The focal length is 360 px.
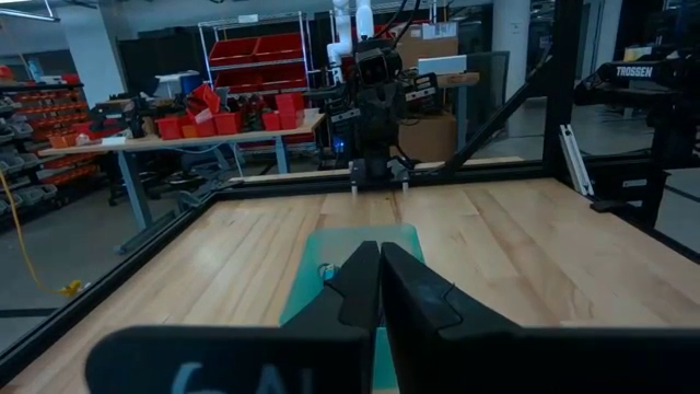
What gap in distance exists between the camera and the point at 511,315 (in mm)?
354

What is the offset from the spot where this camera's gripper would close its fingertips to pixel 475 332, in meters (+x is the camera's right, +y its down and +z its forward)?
(0.010, 0.002, -0.052)

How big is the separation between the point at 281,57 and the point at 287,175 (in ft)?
11.496

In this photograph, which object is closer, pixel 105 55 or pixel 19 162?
pixel 19 162

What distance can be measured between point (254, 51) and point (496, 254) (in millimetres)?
4130

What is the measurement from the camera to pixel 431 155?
2387 millimetres

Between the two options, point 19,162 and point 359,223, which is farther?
point 19,162

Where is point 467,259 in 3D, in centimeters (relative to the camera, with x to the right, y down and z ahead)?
(15.0, 7.8, 46.3)

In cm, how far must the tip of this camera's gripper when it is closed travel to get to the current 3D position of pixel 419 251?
30.9

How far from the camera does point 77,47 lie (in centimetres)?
448.5

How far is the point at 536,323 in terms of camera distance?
341 mm

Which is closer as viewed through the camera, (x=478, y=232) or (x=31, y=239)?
(x=478, y=232)

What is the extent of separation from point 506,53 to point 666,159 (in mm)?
2319

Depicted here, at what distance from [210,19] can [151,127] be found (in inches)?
102.78

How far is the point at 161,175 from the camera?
3.707 m

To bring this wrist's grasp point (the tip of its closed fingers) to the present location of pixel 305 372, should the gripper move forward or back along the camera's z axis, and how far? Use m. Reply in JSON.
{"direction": "back", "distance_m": 0.074}

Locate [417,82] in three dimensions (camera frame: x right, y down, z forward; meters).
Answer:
(0.105, -0.191, 0.575)

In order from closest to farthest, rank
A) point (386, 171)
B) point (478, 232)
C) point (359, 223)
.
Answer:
point (478, 232) < point (359, 223) < point (386, 171)

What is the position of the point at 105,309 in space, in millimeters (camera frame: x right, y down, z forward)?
(-302, 133, 428)

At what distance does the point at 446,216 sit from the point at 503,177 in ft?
0.744

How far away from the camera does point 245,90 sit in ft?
12.990

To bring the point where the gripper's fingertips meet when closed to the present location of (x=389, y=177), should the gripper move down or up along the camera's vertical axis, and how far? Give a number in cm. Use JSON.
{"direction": "up", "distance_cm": 6.7}

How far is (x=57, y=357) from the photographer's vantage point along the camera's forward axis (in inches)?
14.00

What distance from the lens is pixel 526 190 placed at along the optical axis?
2.215 ft

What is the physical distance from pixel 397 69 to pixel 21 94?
182.55 inches

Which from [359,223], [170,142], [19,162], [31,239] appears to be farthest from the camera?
[19,162]

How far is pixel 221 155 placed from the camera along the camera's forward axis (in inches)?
130.56
